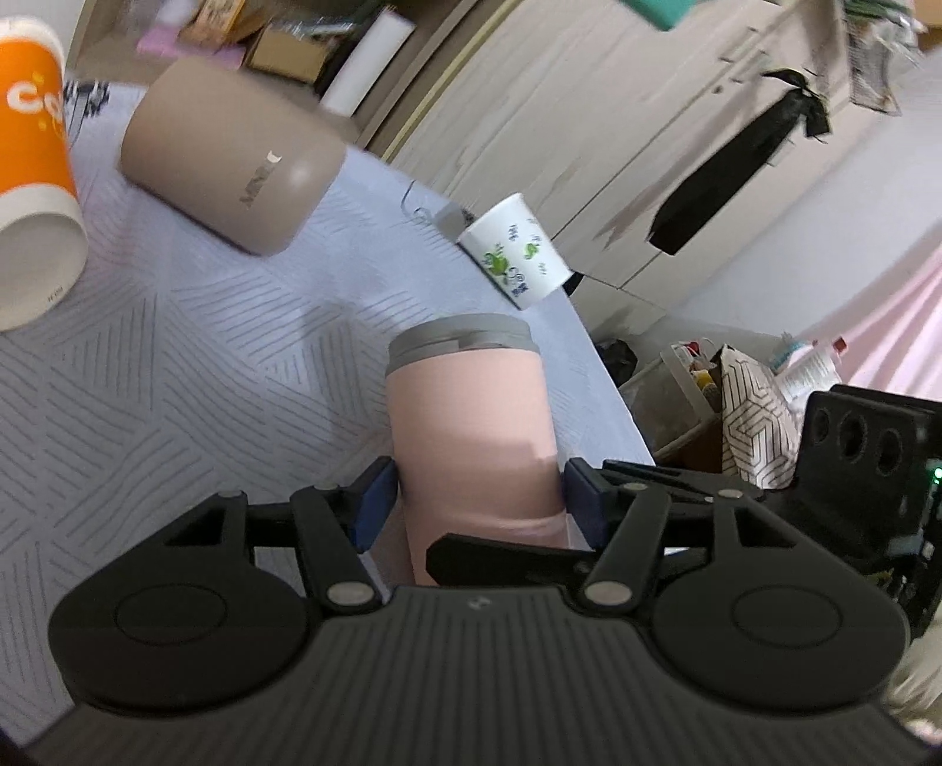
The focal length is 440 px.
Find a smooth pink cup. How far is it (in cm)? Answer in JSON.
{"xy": [471, 425], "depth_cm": 13.3}
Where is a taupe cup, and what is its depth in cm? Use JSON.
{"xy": [236, 159], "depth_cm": 15.4}
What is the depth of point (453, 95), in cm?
50.4
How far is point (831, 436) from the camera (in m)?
0.140
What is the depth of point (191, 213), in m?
0.172
